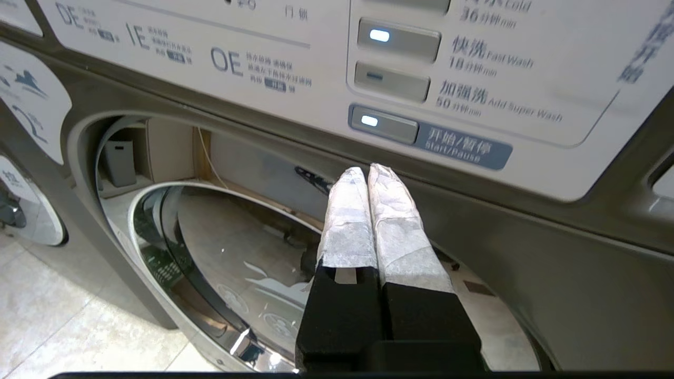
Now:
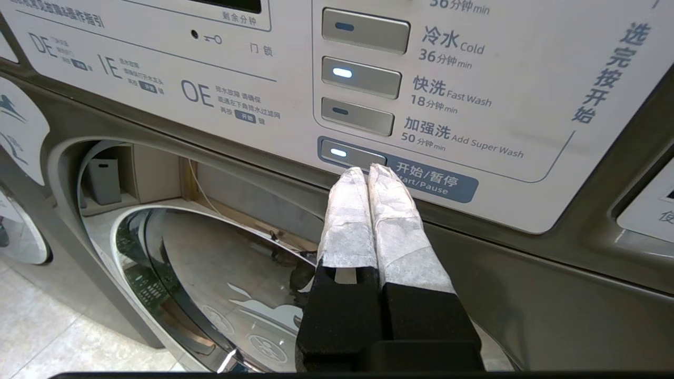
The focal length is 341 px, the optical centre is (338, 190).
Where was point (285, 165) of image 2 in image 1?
[313, 135]
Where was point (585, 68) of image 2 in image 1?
[637, 22]
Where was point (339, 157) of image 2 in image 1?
[370, 126]
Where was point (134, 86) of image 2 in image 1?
[161, 56]
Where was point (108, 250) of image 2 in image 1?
[125, 230]
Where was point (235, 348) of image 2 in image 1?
[248, 328]
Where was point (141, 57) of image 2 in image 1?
[171, 25]
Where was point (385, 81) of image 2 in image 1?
[423, 44]
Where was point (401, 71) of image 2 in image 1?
[441, 32]
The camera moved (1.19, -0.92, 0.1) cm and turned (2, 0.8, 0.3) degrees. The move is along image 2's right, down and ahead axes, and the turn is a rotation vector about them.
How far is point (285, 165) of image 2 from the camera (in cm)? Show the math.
Match in image 1: (313, 135)
Lens distortion: small
With the camera's turn undone = (313, 135) rotated by (-2, -0.8, -0.3) degrees = (308, 147)
Disparity in x = 308 - 285 = 23 px
Pixels from centre = 308 - 338 = -30 px
Depth = (focal length * move right - pixels from centre * move ahead) / disparity = (341 * 1.19 - (-30) * 0.1) / 23 = (405.79 - (-3)) / 23 = 408.79 / 23 = 17.8 cm
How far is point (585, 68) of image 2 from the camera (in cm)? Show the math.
Match in image 1: (637, 22)
Lens distortion: small
With the camera's turn undone = (637, 22) rotated by (-2, -0.8, -0.3) degrees = (623, 37)
Disparity in x = 623 - 585 = 38 px
Pixels from centre = 623 - 338 = 285 px
Depth = (focal length * move right - pixels from centre * move ahead) / disparity = (341 * 1.19 - 285 * 0.1) / 38 = (405.79 - 28.5) / 38 = 377.29 / 38 = 9.9 cm
